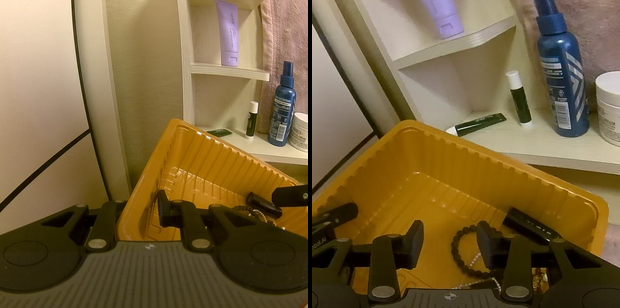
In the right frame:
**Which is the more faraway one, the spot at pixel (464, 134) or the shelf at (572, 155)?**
The spot at pixel (464, 134).

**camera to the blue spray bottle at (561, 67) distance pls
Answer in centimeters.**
19.6 centimeters.

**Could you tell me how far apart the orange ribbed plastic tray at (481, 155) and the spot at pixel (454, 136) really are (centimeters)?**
4.5 centimeters.

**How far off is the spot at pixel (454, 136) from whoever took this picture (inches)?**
11.4 inches.

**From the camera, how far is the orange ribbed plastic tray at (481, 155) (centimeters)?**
26.7 centimeters.

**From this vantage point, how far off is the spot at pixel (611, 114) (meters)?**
0.189 meters.

